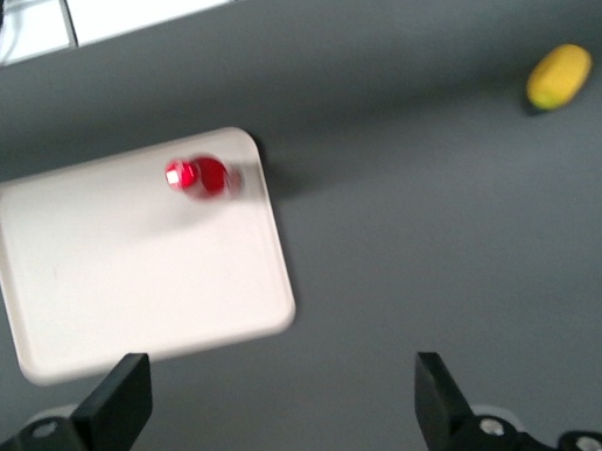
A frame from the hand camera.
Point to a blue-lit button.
I don't see any blue-lit button in this image.
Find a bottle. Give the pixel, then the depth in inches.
(x=198, y=177), 17.6 inches
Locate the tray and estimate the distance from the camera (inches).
(x=103, y=277), 23.5 inches
